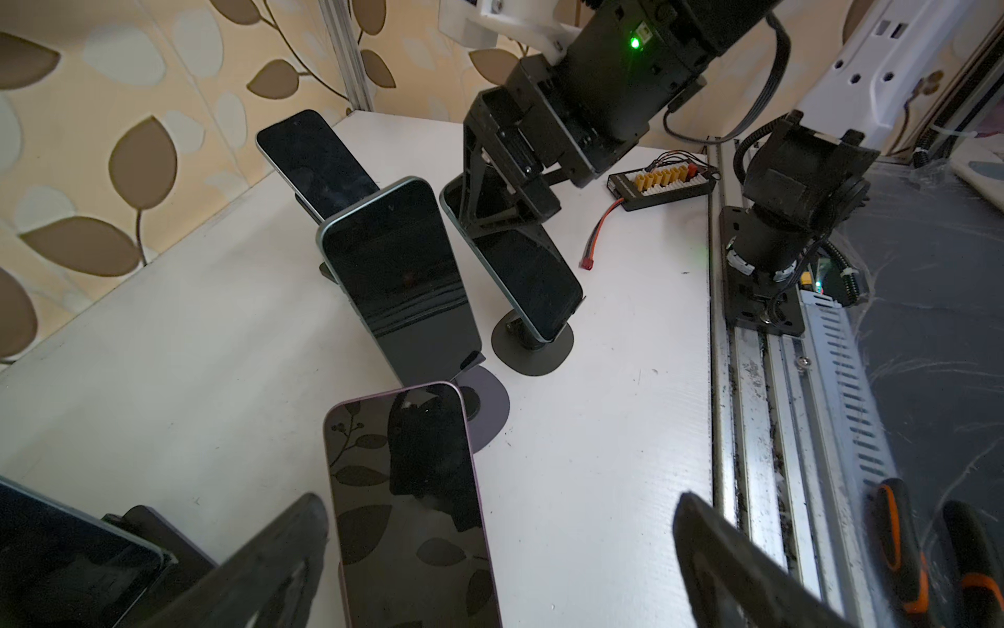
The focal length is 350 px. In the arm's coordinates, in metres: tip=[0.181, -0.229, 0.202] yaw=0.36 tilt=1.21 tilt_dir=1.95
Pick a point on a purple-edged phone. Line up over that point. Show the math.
Purple-edged phone: pixel (407, 505)
Where the gripper would land: (517, 597)
Error right in the image ≈ -0.050 m
Error up in the image ≈ 0.022 m
Image right, in the arm's axes = (cos(yaw), sin(yaw)) = (cos(0.36), sin(0.36)) = (0.936, 0.352)
Image up, in the arm's axes = (-sin(yaw), cos(yaw)) = (-0.352, 0.936)
Move = error right · image right + error up · image up = -0.050 · (0.936, 0.352) + 0.022 · (-0.352, 0.936) = (-0.055, 0.003) m
Target = tip + move = (0.181, -0.229) + (-0.055, 0.003) = (0.126, -0.226) m
Length of the move = √((-0.055)² + 0.003²) = 0.055 m
Lined up before the move (within 0.02 m)? 0.055 ≥ 0.02, so no
